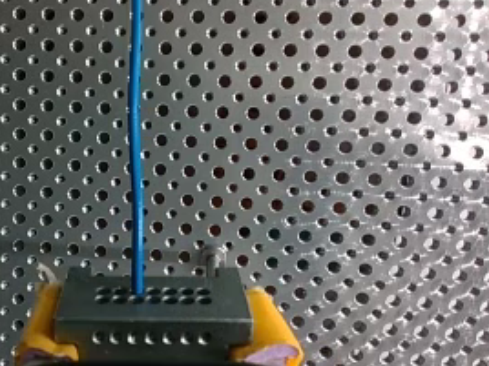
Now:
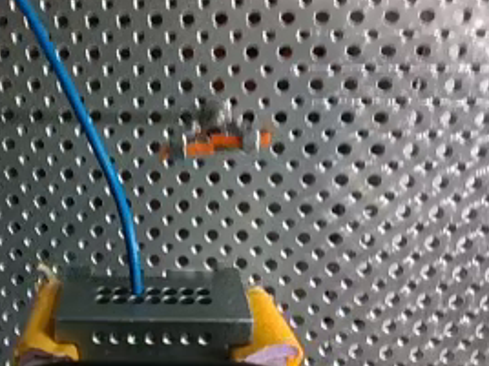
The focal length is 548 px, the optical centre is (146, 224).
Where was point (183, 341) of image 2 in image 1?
moved
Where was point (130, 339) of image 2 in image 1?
moved
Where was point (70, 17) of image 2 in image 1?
[82, 165]
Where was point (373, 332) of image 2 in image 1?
out of view
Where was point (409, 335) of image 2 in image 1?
out of view
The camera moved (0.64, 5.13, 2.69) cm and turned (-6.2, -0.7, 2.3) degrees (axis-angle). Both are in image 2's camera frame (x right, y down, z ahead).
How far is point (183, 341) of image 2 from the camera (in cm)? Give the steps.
Same point in image 1: it moved, so can't triangulate
Estimated depth ≈ 12.3 cm
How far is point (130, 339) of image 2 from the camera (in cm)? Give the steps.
Same point in image 1: it moved, so can't triangulate
Estimated depth ≈ 12.3 cm
